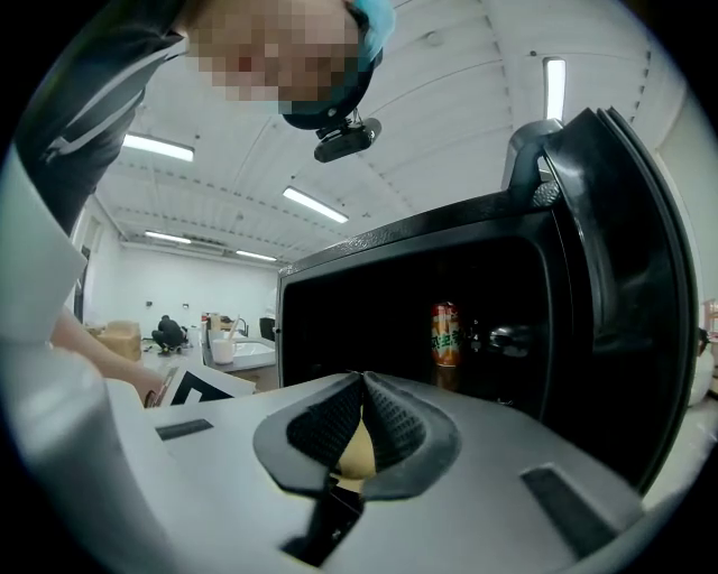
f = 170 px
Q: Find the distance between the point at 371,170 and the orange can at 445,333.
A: approximately 2.80m
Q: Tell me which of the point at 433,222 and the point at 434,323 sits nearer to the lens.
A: the point at 433,222
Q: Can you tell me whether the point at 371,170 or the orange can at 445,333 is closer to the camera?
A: the orange can at 445,333
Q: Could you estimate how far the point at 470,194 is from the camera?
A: approximately 2.76m
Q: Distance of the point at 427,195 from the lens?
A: approximately 2.95m
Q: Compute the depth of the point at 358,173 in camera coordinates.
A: approximately 2.36m
